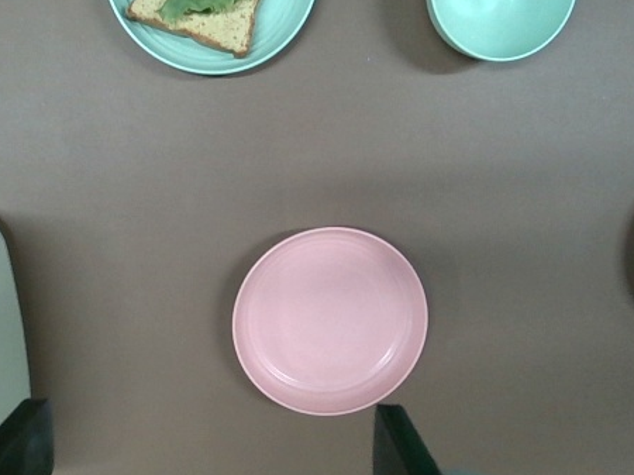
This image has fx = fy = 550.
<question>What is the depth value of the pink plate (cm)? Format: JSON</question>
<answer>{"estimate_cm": 57.0}</answer>
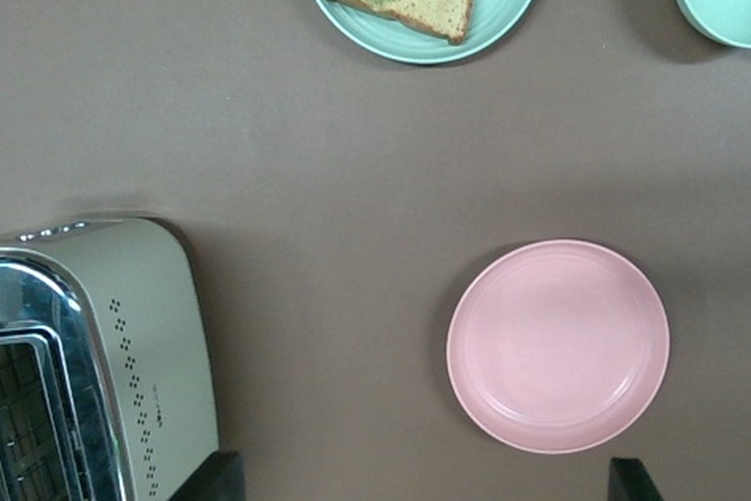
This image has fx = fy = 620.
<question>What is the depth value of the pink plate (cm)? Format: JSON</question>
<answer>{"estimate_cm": 56.4}</answer>
